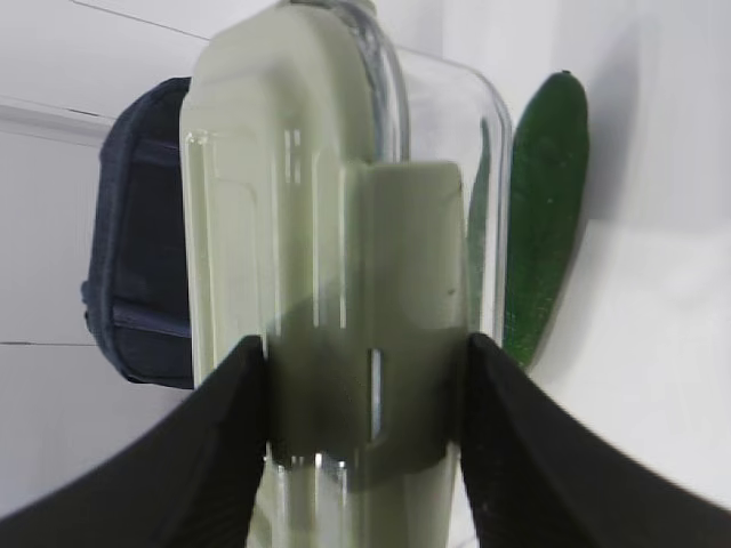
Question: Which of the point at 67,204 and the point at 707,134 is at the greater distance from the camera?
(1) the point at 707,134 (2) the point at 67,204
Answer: 2

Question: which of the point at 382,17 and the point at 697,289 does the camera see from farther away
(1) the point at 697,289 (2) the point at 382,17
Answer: 2

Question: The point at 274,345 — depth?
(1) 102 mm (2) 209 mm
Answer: 1

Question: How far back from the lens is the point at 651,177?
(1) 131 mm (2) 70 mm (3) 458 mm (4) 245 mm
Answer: 4

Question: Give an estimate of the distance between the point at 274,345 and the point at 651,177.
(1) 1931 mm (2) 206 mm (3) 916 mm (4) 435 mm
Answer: 2

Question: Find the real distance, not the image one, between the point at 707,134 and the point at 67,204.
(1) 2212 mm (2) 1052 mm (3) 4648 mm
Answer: 2

